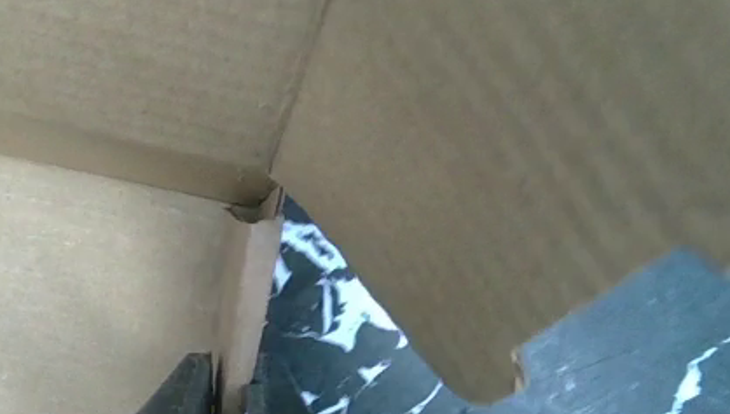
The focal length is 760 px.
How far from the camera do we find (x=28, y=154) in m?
0.150

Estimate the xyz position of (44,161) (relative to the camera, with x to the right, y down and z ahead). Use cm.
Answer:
(-6.7, -1.0, 15.4)

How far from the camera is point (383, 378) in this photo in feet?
0.564

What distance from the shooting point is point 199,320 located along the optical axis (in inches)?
6.54

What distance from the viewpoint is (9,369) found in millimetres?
162

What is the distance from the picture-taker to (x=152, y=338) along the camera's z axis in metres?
0.165

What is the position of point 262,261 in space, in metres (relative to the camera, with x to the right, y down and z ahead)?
(-0.018, 0.009, 0.128)

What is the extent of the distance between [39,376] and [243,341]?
66 millimetres

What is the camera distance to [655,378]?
174mm

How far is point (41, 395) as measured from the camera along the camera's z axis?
0.164 metres

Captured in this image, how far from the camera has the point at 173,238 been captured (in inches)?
6.40

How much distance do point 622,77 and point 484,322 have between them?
0.037m

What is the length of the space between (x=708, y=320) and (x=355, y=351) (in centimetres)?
7.7

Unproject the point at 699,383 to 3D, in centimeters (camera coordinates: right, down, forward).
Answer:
(7.3, 3.9, 17.5)

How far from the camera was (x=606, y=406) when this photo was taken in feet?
0.571
